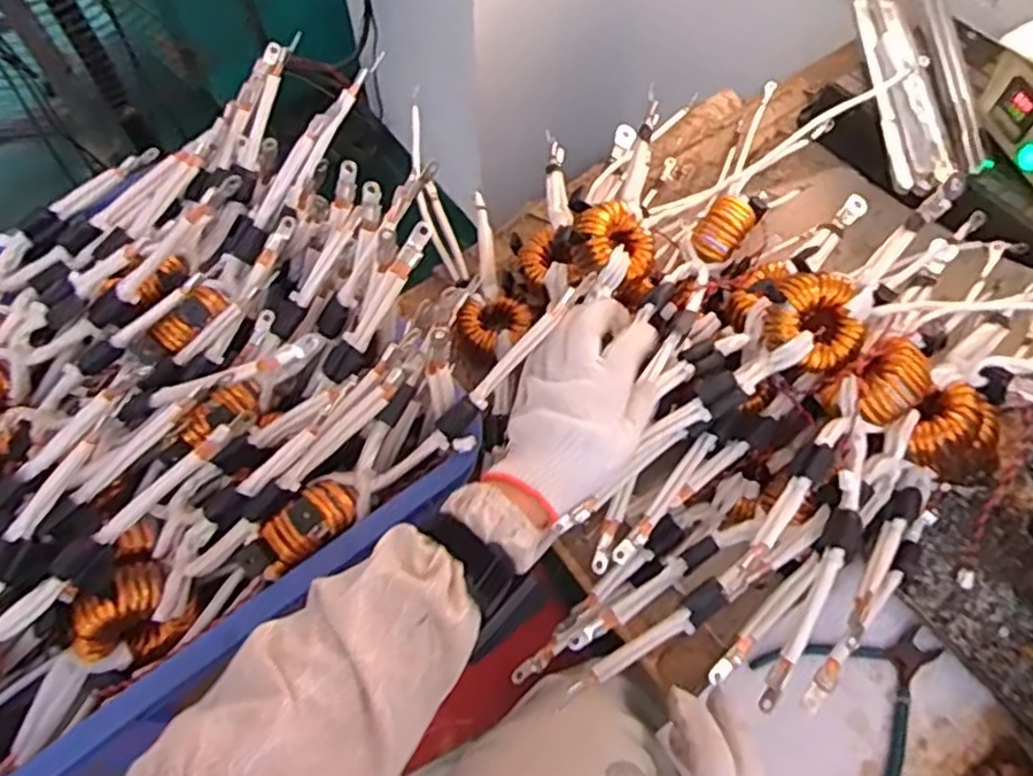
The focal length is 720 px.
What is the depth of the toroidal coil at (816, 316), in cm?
58.9
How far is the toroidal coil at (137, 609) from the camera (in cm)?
49.6
